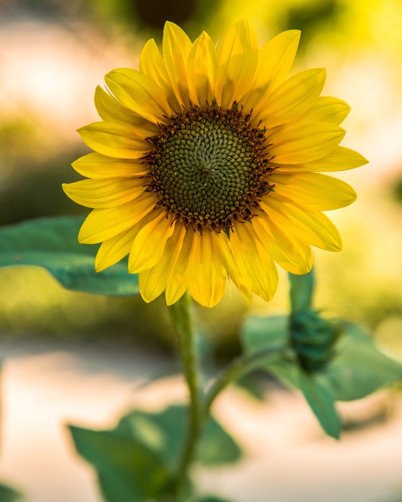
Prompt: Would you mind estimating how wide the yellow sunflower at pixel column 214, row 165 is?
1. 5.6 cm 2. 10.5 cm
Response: 2

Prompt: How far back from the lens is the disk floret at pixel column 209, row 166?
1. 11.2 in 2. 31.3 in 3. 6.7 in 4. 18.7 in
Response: 1

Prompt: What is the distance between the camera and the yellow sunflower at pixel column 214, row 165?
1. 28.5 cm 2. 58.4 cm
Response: 1

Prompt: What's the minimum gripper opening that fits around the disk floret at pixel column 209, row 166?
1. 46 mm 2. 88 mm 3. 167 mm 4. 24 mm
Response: 1

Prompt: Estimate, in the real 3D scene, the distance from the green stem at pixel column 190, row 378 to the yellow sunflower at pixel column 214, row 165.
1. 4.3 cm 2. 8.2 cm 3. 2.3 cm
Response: 2

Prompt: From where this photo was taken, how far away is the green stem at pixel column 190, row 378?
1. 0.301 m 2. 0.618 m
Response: 1

